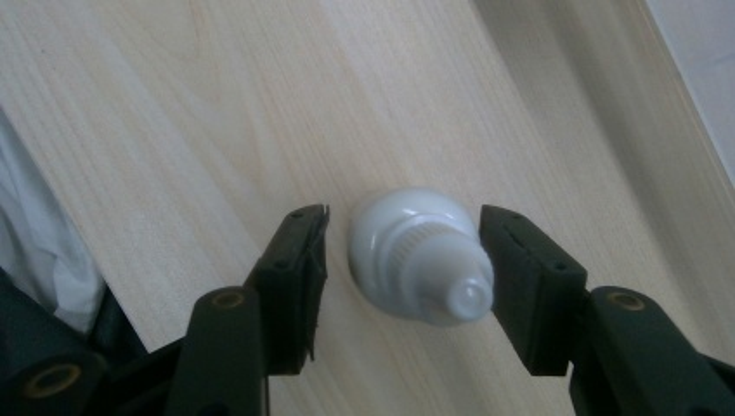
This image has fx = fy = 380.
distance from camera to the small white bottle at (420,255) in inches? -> 3.2
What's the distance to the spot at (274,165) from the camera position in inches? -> 5.1
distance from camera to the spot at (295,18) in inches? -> 5.0
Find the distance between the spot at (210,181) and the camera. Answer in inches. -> 5.1
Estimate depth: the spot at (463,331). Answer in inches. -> 5.5
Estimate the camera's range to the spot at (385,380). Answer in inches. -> 5.4
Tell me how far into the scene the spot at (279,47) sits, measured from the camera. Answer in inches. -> 5.1
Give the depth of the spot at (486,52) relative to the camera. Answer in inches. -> 5.2
